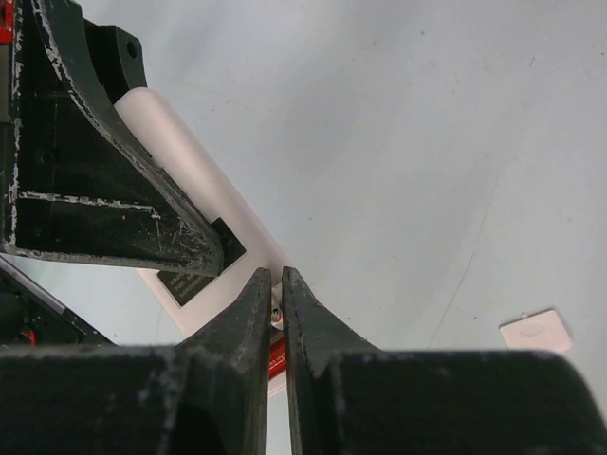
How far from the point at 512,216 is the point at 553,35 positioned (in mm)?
174

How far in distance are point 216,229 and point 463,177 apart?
309 millimetres

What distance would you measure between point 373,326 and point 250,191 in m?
0.19

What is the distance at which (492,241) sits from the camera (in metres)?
0.39

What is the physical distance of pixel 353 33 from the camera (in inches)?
16.99

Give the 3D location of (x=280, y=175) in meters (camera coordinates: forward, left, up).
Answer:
(0.434, 0.026, 0.055)

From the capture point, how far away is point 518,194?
38.5cm

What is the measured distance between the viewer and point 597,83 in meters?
0.38

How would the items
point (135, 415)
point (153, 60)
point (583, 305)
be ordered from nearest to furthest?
point (135, 415)
point (583, 305)
point (153, 60)

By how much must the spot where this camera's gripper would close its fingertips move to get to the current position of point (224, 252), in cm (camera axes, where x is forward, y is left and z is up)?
(0.5, 2.0, 0.8)

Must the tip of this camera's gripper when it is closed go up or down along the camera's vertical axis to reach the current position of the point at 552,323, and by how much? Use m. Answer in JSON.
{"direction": "down", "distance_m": 0.066}

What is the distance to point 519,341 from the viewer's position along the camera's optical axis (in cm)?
37.1

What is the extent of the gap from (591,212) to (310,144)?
0.26m

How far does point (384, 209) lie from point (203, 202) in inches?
11.05

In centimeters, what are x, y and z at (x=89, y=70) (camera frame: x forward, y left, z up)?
(15.0, 8.2, 6.0)

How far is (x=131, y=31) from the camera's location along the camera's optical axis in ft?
1.61

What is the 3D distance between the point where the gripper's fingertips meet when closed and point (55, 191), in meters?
0.09

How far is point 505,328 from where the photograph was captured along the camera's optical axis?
14.74 inches

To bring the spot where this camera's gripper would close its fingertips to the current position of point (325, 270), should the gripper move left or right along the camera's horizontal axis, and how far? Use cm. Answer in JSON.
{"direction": "right", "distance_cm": 3.2}

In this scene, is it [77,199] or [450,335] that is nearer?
[77,199]

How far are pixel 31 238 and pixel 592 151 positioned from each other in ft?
1.42

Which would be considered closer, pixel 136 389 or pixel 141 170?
pixel 136 389

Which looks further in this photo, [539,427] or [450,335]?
[450,335]

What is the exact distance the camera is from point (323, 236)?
41.9cm

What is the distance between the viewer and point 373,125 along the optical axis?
419mm

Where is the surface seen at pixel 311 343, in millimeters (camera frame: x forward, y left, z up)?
(80, -1, -23)

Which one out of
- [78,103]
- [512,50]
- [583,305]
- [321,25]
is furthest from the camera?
[321,25]
